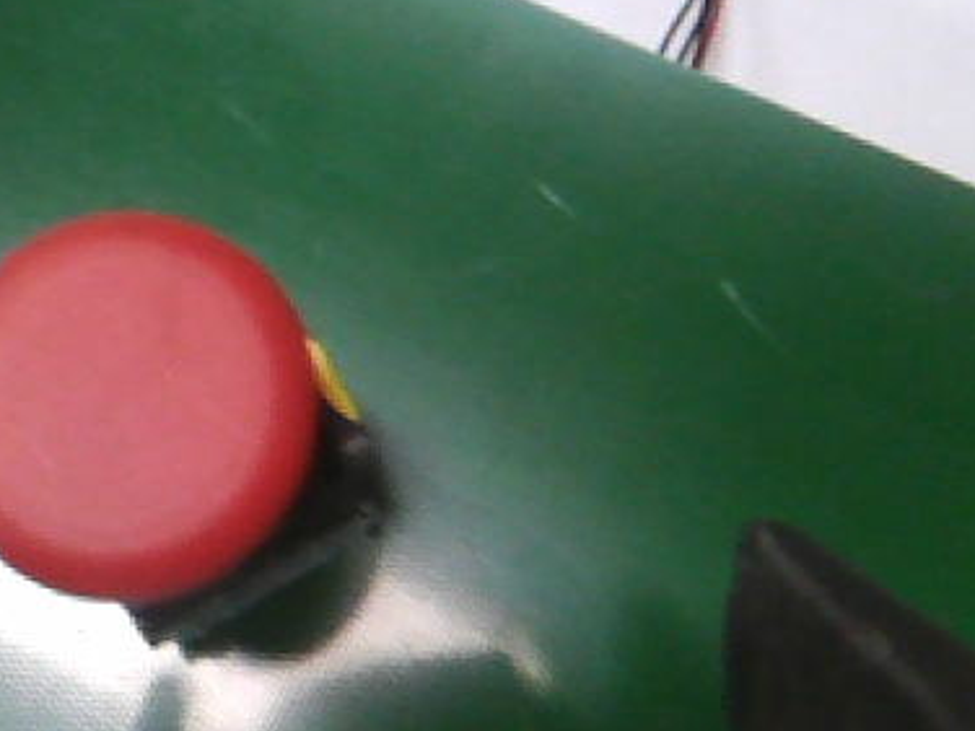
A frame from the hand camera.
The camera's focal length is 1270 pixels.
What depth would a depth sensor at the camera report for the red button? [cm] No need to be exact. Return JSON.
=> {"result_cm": 11}
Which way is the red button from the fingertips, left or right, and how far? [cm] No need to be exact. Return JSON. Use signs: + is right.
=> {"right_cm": -2}
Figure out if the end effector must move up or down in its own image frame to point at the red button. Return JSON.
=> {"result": "up"}
